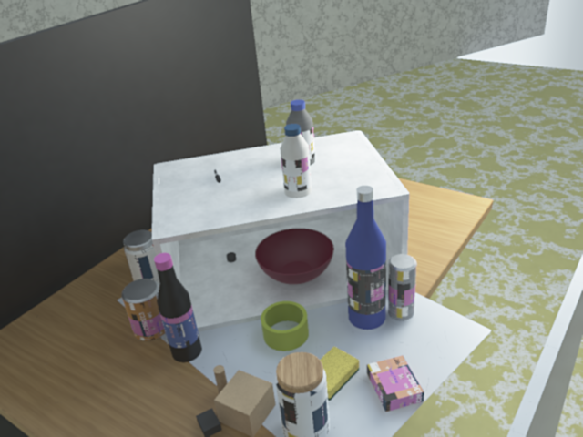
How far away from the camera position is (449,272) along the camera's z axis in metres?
2.64

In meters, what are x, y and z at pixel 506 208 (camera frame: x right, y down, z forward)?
(1.184, -0.058, 3.061)

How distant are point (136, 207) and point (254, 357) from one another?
23.33 inches

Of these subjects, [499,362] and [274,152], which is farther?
[499,362]

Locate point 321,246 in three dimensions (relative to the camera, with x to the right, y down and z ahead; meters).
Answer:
(0.068, 0.064, 1.277)

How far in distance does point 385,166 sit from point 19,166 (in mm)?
768

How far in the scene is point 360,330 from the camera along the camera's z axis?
110.4 centimetres

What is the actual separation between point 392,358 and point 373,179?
0.35 meters

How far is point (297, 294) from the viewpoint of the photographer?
3.921 feet

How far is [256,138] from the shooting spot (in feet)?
5.93

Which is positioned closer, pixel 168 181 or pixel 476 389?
pixel 168 181

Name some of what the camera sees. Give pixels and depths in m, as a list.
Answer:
- can (143, 309): 1.081 m
- jar (141, 255): 1.197 m

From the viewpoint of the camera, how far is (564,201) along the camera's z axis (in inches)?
120.67

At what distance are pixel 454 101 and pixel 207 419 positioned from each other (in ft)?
12.99

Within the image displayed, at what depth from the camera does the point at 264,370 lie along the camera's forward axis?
1.04 meters

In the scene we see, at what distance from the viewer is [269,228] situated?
1418 mm

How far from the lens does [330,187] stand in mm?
1113

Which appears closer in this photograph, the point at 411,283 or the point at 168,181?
the point at 411,283
